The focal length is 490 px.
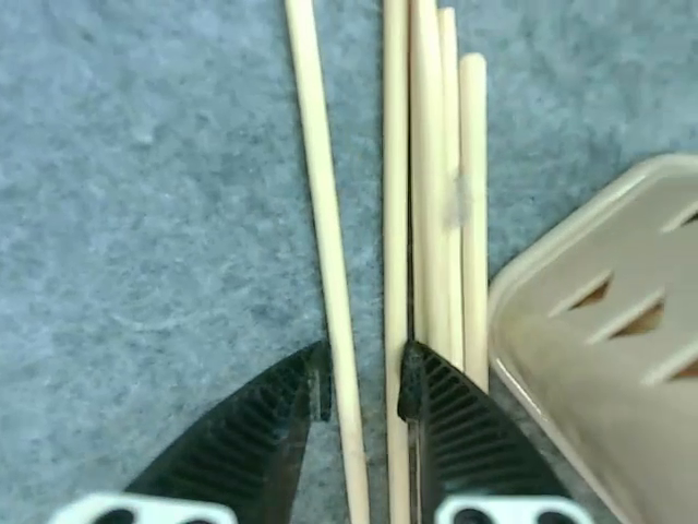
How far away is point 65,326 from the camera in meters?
0.122

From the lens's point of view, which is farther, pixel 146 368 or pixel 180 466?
pixel 146 368

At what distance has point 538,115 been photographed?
0.117 meters

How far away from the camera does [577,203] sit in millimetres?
122

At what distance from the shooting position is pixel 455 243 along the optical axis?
119mm

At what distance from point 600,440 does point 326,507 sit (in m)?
0.085

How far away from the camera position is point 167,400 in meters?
0.127

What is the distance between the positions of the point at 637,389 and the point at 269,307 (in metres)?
0.082

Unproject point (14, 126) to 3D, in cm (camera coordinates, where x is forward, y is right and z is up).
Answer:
(11.2, -7.9, 3.1)

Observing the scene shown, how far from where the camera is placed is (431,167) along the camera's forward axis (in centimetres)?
11.4

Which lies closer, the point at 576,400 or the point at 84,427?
the point at 576,400

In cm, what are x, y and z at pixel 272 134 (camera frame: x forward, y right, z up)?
(11.5, -2.1, 3.0)

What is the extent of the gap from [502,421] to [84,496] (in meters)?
0.112

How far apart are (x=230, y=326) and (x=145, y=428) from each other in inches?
1.41

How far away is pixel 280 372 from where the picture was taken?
0.109m

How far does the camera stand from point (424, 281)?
121 mm

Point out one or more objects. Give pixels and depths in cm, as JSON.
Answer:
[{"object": "loose chopsticks", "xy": [328, 218], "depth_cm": 11.7}]
